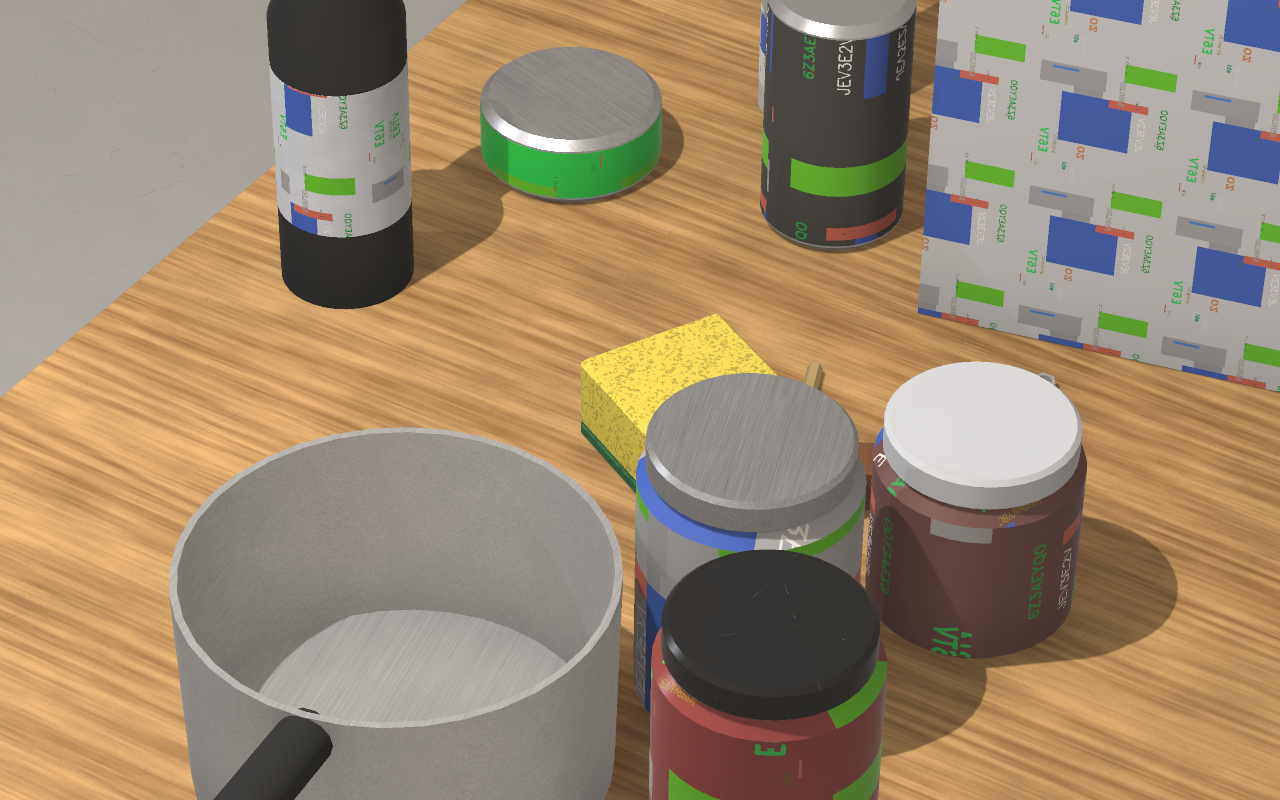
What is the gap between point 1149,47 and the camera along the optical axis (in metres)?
1.603

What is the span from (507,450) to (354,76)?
0.227m

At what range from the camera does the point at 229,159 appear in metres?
3.037

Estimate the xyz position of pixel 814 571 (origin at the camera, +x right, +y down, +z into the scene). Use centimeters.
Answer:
(6.2, 6.1, 136.8)

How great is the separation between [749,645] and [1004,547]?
0.202m

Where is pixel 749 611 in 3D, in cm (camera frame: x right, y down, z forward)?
(3.8, 7.4, 135.1)

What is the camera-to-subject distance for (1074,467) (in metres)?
1.516

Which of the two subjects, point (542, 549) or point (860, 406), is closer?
point (542, 549)

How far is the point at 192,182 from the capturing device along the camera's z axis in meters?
3.013

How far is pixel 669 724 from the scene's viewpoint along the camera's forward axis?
1.350 meters

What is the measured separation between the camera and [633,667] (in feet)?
5.034

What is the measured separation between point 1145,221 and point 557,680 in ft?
1.302

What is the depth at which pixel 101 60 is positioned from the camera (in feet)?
10.313

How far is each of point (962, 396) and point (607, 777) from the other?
0.209 meters

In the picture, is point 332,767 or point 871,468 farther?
point 871,468

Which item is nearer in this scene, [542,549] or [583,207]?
[542,549]

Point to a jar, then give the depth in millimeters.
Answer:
(976,510), 1502 millimeters

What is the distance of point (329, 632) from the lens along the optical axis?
155.4 cm
